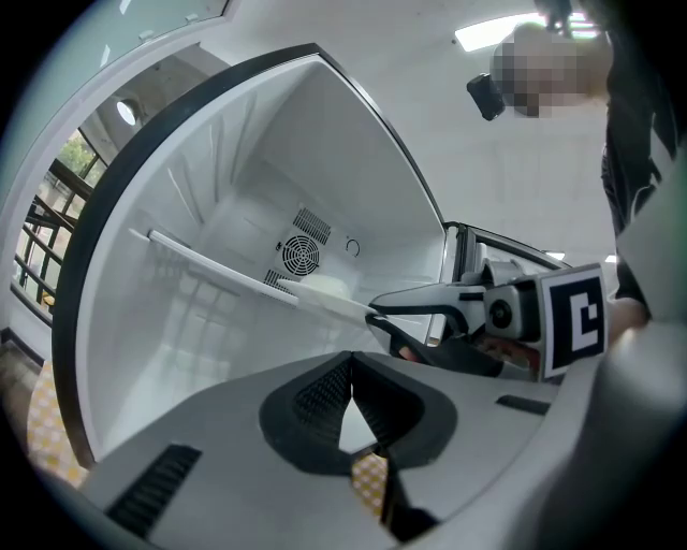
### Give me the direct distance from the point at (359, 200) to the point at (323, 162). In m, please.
~0.098 meters

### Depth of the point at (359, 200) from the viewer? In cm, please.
The camera is 30.2 centimeters from the point at (359, 200).

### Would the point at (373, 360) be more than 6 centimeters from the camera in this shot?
yes

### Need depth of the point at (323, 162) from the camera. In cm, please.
Approximately 23.7 centimeters.

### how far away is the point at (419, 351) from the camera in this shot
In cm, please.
Depth: 11.4 centimeters.

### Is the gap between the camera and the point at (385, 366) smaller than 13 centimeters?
yes

